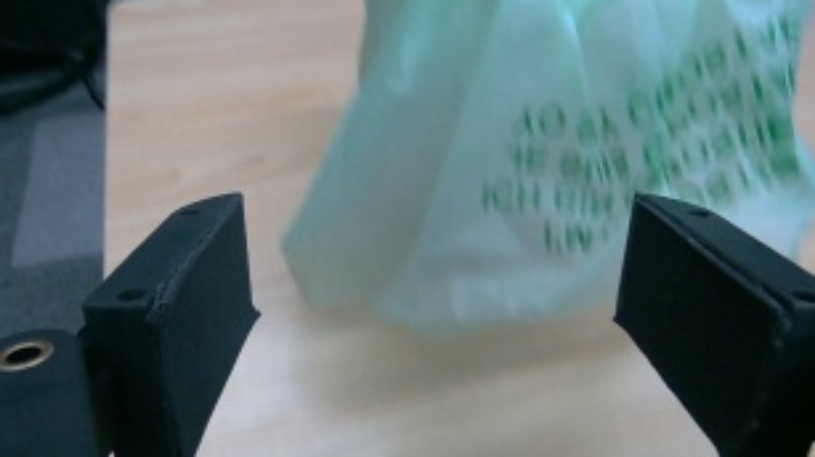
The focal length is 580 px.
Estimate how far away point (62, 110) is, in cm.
141.3
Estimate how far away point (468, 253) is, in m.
0.18
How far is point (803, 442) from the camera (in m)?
0.07
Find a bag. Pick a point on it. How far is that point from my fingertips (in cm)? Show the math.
Where the fingertips would meet: at (439, 264), depth ~ 11.4 cm
Bag: at (582, 33), depth ~ 16.4 cm
Forward = object depth - fingertip depth = 16.4 - 11.4 = 5.0 cm
Right of the fingertips ~ 4.5 cm
Down from the fingertips ~ -6.3 cm
Straight-line distance = sqrt(forward**2 + right**2 + down**2) = sqrt(5.0**2 + 4.5**2 + (-6.3)**2) = 9.2 cm
